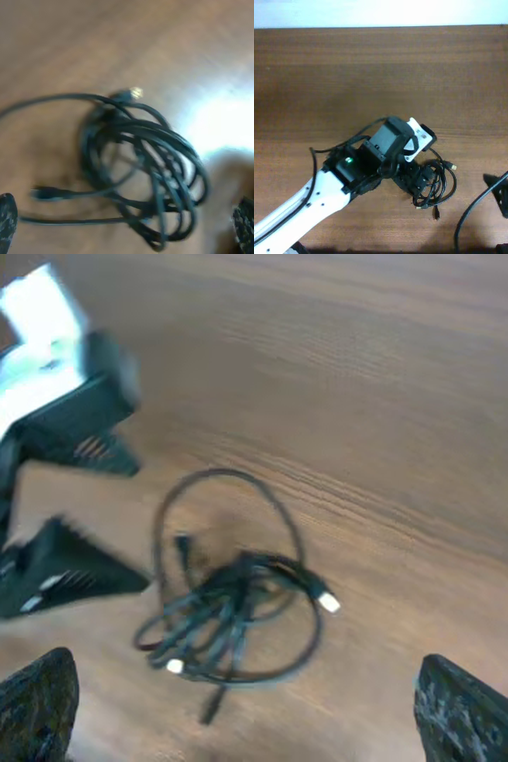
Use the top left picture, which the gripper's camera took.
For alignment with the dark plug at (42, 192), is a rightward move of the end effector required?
No.
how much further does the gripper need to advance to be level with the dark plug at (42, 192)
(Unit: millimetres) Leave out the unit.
124
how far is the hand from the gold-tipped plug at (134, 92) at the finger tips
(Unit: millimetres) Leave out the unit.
219
